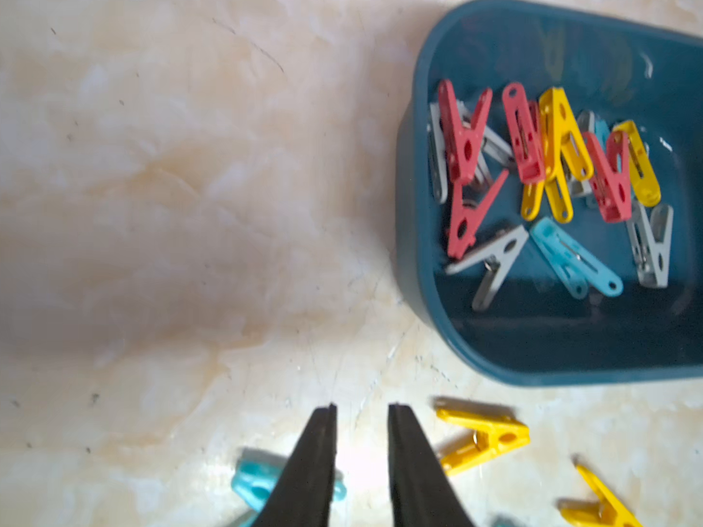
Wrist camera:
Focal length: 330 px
Question: What's the distance between the gripper's fingertips and the teal peg near 253,479, in m? Leave out the unit.
Answer: 0.10

